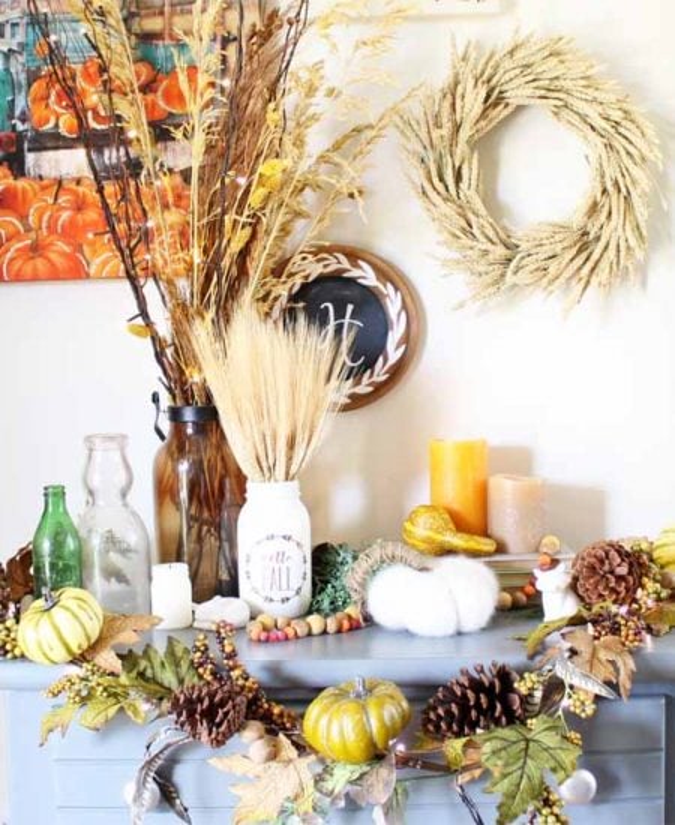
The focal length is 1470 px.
Of the pine cone at pixel (474, 702) and the wheat wreath at pixel (572, 105), the shallower in depth is the pine cone.
The range from the camera to the yellow pumpkin at pixel (356, 720) is 1.70 meters.
A straight line from the green glass bottle at pixel (56, 545) to the white mason jar at pixel (275, 549) would be 0.29 meters long.
From the look of it, the point at (491, 146) is 2.16 meters from the camera.
The scene depth at the point at (500, 123) is 2.16 meters.
The white mason jar at pixel (275, 549) is at a depth of 1.94 meters.
